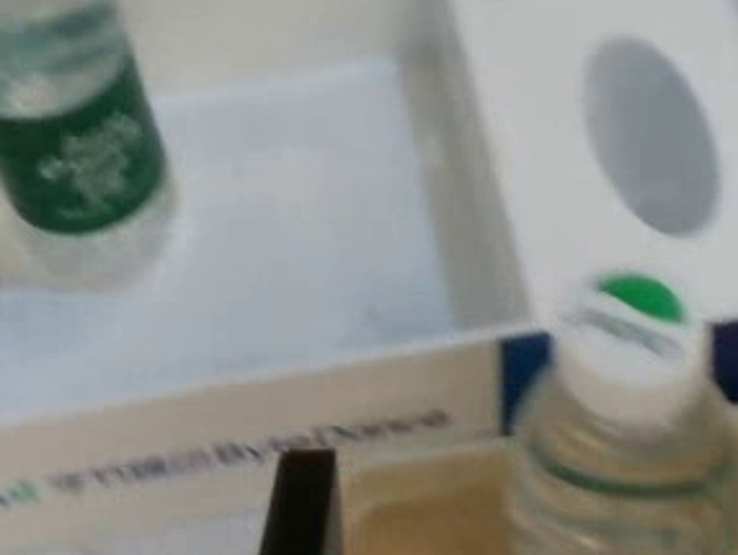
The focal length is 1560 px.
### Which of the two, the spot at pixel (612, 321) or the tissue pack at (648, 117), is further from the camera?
tissue pack at (648, 117)

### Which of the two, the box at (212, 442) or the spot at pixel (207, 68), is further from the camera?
spot at pixel (207, 68)

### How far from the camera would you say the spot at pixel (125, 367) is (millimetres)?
561

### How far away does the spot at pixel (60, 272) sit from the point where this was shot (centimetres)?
58.3

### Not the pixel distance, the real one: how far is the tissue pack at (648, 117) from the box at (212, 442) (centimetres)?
18.0

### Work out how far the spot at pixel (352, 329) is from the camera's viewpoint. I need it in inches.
22.1

